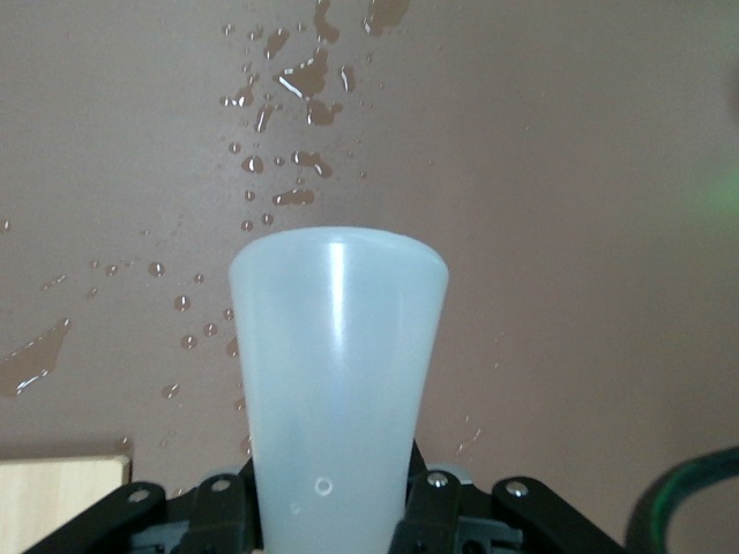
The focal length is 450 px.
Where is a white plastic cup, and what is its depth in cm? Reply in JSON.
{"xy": [337, 305], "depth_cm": 11.7}
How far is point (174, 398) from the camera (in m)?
0.318
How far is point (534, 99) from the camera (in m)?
0.416
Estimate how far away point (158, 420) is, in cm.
31.4
